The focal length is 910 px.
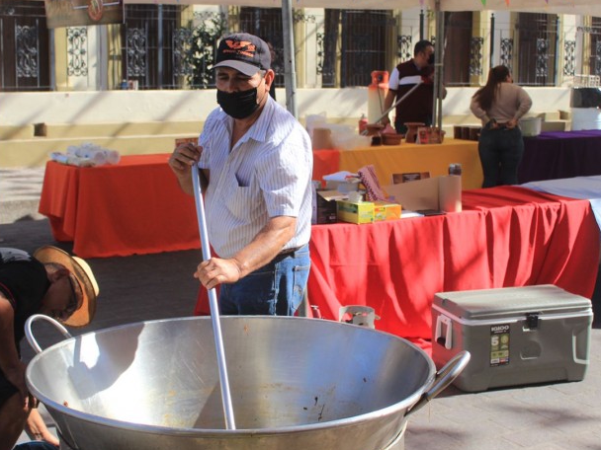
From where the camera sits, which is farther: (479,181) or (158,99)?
(158,99)

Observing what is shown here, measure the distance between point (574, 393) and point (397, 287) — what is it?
1150mm

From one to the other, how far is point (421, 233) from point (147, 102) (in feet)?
32.4

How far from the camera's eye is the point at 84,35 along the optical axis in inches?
599

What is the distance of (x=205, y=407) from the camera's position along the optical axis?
2.80 metres

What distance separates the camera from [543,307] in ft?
16.0

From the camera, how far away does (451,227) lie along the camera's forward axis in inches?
216

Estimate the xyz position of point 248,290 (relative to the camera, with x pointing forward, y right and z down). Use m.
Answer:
(3.38, -0.19, 0.24)

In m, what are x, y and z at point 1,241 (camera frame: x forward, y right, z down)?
(8.43, -2.80, 0.15)

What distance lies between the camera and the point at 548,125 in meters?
12.5

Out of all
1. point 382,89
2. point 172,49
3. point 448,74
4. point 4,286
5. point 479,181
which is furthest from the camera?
point 448,74

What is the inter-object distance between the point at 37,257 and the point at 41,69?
514 inches

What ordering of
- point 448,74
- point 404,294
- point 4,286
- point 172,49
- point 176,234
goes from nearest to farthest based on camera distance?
point 4,286 → point 404,294 → point 176,234 → point 172,49 → point 448,74

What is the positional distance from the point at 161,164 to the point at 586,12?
18.9ft

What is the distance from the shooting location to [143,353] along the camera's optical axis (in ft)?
8.84

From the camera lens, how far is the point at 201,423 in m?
2.81

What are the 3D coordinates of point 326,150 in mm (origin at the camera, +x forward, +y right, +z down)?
(8809, 254, -725)

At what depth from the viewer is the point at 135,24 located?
15.9 m

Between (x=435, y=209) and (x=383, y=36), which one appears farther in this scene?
(x=383, y=36)

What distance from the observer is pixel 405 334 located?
5.46 metres

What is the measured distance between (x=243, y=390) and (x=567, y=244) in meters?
3.70

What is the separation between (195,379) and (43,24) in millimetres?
13785

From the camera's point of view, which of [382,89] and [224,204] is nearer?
[224,204]
